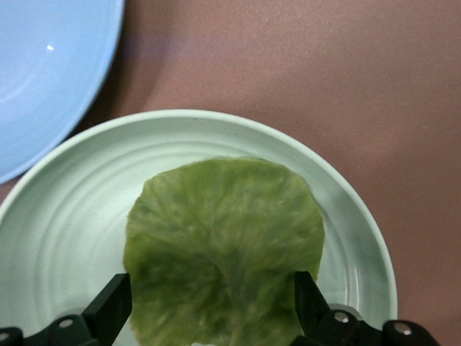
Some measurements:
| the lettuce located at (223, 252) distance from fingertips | 3.7 cm. |
